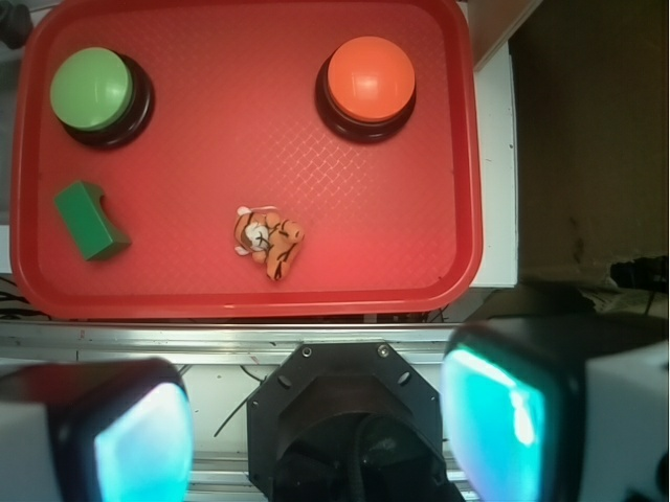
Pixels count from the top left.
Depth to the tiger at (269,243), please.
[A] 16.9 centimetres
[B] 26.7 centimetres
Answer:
[B]
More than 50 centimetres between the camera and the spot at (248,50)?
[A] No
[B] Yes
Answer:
[A]
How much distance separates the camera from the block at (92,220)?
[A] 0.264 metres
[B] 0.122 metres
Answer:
[A]
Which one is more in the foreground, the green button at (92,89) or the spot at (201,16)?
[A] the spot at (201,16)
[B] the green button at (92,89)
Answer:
[B]
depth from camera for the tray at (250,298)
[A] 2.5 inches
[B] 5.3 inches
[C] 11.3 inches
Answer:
[C]
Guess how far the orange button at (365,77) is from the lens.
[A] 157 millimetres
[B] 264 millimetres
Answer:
[B]
